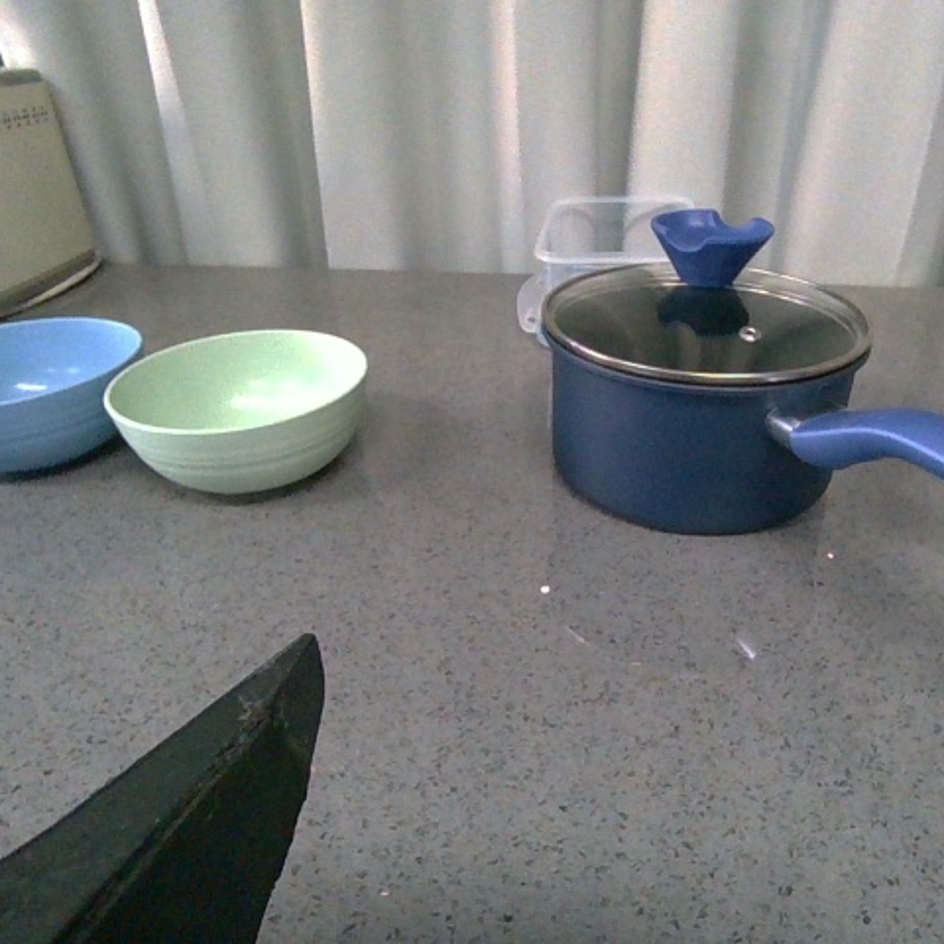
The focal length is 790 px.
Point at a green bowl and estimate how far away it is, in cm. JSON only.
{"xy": [213, 408], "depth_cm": 46.8}
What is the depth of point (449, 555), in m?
0.376
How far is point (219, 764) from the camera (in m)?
0.075
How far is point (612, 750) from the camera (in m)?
0.276
